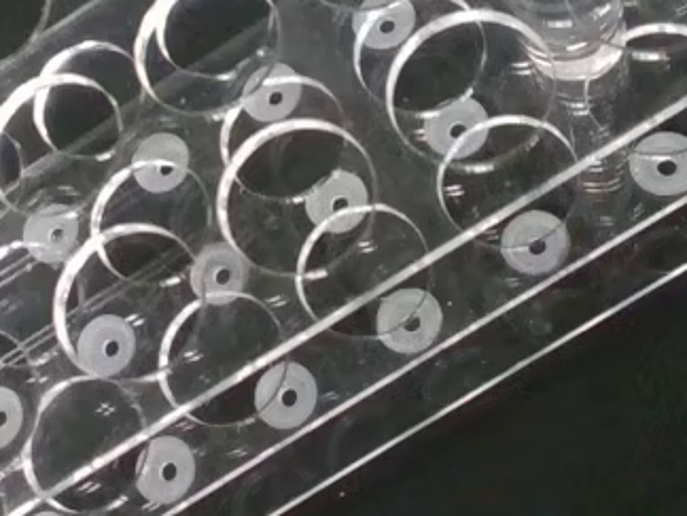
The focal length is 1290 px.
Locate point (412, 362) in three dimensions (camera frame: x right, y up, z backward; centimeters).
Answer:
(1.1, -1.7, -21.8)

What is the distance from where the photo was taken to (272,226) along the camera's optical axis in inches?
8.94

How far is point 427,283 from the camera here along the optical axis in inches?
8.65

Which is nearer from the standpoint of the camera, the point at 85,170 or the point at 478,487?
the point at 478,487

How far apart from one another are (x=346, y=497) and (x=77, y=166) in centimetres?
7.8

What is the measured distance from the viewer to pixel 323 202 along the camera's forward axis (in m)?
0.227

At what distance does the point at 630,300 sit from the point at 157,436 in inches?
3.23

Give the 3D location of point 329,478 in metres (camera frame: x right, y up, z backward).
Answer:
(-0.002, -0.036, -0.218)

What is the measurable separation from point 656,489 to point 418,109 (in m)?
0.073

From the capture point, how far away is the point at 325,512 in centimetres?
21.7

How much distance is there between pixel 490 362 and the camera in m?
0.216

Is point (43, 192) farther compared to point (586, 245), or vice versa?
point (43, 192)

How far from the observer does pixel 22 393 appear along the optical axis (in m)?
0.231

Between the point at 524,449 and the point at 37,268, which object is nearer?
the point at 524,449

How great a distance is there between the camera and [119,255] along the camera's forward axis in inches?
9.21

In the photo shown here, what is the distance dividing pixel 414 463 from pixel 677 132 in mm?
69

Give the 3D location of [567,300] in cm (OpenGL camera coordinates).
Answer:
(3.6, -0.7, -21.5)

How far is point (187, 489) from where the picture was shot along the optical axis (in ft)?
0.724

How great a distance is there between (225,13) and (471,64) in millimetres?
48

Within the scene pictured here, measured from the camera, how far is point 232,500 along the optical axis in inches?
8.66

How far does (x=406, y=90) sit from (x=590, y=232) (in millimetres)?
41
